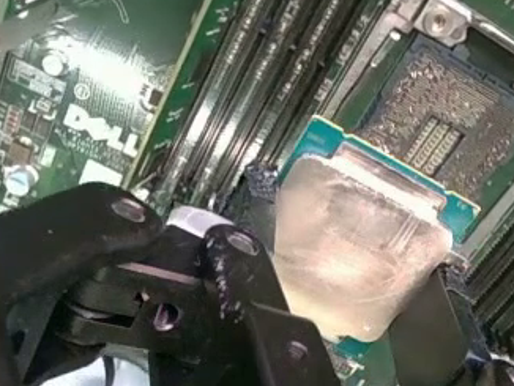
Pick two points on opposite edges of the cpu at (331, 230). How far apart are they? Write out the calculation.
Actual size ≈ 4.0 cm
Edge pixels: (274, 197), (419, 282)
Size in the image = √((419 − 274)² + (282 − 197)²) = 168 px
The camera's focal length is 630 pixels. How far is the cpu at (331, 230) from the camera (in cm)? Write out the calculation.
Distance from the camera = focal length × actual size / size in the image = 630 × 4.0 / 168 = 15.0 cm
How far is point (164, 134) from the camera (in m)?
0.19
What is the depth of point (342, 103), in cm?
20.4
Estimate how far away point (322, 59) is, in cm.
19.6
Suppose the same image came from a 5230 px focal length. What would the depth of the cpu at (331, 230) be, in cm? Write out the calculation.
Distance from the camera = focal length × actual size / size in the image = 5230 × 4.0 / 168 = 124.5 cm
